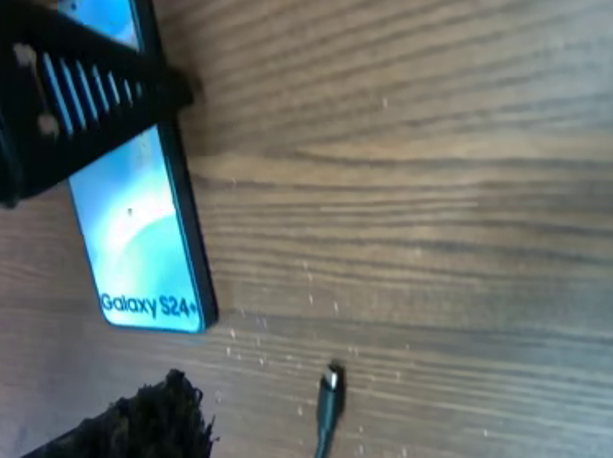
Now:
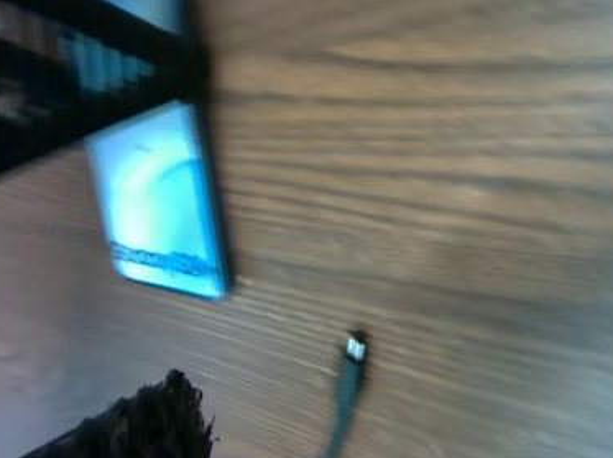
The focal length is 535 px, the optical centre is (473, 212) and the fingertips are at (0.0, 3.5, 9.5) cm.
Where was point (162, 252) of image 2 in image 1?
[147, 298]
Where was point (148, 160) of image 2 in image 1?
[135, 220]
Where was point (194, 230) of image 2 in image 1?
[178, 273]
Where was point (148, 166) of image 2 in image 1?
[135, 226]
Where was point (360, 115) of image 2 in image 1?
[326, 198]
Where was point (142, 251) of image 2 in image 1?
[128, 299]
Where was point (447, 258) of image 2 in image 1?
[403, 302]
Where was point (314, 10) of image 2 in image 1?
[285, 120]
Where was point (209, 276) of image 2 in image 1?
[191, 314]
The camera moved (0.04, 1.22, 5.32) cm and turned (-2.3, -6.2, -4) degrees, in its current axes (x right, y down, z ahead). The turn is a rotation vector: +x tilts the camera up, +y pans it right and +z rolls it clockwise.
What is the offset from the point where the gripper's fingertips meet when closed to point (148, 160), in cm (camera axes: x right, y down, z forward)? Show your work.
Same point in image 1: (135, 220)
Lens distortion: small
With the camera's turn undone = (135, 220) rotated by (2.3, 6.2, 4) degrees = (212, 178)
Shift in x = 212 − 148 = 64 px
Pixels from centre = 212 − 473 = -261 px
Depth = (focal length × move right − pixels from centre × move ahead) ÷ shift = (535 × 0.04 − (-261) × 5.32) ÷ 64 = (21.4 − (-1388.52)) ÷ 64 = 1409.92 ÷ 64 = 22.0 cm
Right of the camera = (x − centre x) × depth ÷ focal length = (148 − 473) × 22.0 ÷ 535 = -13.4 cm
Down from the camera = (y − centre y) × depth ÷ focal length = (160 − 212) × 22.0 ÷ 535 = -2.1 cm
Offset = (right, down, depth) − fingertips = (-13.4, -2.1, 22.0) − (0.0, 3.5, 9.5) = (-13.4, -5.6, 12.5) cm
Would the fingertips close on that exact spot? no
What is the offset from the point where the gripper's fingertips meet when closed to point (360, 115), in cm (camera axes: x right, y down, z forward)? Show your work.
Same point in image 1: (326, 198)
Lens distortion: small
With the camera's turn undone = (326, 198) rotated by (2.3, 6.2, 4) degrees = (388, 169)
Shift in y = 169 − 115 = 54 px
Pixels from centre = 169 − 212 = -43 px
Depth = (focal length × move down − pixels from centre × move ahead) ÷ shift = (535 × 1.22 − (-43) × 5.32) ÷ 54 = (652.7 − (-228.76)) ÷ 54 = 881.46 ÷ 54 = 16.3 cm
Right of the camera = (x − centre x) × depth ÷ focal length = (360 − 473) × 16.3 ÷ 535 = -3.4 cm
Down from the camera = (y − centre y) × depth ÷ focal length = (115 − 212) × 16.3 ÷ 535 = -3.0 cm
Offset = (right, down, depth) − fingertips = (-3.4, -3.0, 16.3) − (0.0, 3.5, 9.5) = (-3.4, -6.5, 6.8) cm
Would the fingertips close on that exact spot? no
